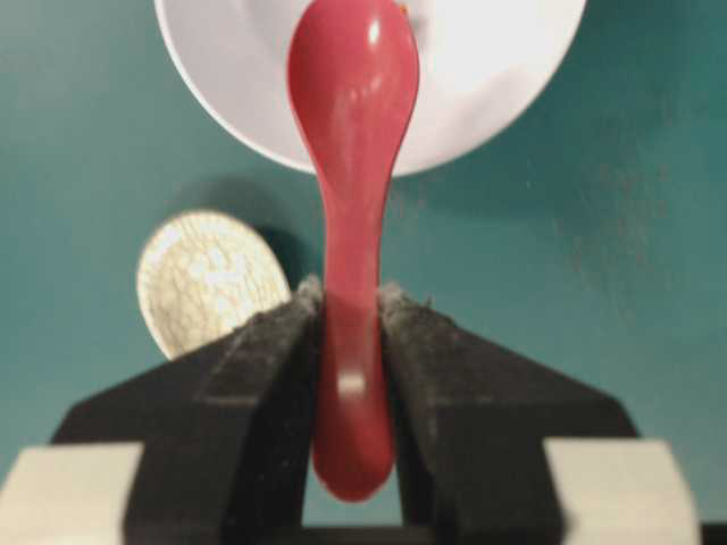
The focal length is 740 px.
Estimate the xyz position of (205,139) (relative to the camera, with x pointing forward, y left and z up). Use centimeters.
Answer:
(33.4, 7.0, 6.5)

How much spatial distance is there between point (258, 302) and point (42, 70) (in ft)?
0.495

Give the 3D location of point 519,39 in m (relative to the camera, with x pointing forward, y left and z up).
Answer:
(0.272, -0.059, 0.090)

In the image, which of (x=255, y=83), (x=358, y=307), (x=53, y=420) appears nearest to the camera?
(x=358, y=307)

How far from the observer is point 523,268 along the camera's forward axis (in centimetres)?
31.4

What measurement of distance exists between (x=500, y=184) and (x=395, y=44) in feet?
0.501

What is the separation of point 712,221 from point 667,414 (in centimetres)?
8.2

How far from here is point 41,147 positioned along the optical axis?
1.136 ft

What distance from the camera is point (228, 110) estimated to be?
0.267 m

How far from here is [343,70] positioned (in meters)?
0.171

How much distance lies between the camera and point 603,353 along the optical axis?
1.020 feet

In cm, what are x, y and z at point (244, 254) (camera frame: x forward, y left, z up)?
(31.4, 4.8, 1.2)

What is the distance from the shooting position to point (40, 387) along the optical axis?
35.2 centimetres

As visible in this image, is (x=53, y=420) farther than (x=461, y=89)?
Yes

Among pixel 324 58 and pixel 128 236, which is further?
pixel 128 236

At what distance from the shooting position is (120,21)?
0.337 meters

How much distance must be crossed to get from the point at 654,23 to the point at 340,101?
0.629ft

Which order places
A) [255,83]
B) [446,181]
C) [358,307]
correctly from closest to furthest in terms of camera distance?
[358,307]
[255,83]
[446,181]

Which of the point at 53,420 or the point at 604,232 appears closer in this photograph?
the point at 604,232

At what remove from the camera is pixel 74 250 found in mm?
346

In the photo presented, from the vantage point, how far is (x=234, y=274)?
324 mm

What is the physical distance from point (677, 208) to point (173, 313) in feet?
0.710

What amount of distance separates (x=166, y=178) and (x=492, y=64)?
0.505 ft
